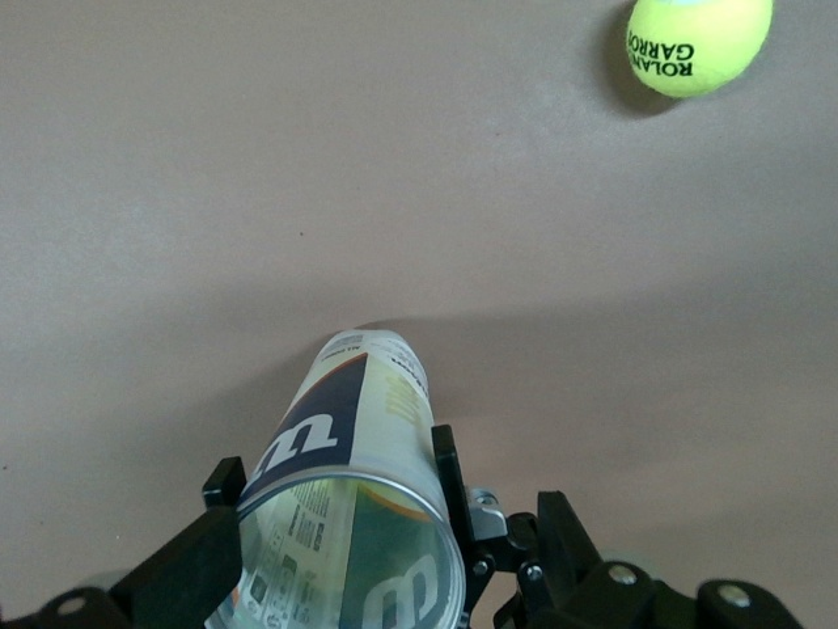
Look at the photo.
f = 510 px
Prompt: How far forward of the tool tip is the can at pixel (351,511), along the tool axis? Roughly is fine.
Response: 4 cm.

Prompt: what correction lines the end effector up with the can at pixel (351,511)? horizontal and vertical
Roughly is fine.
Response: 2 cm left / 2 cm down.

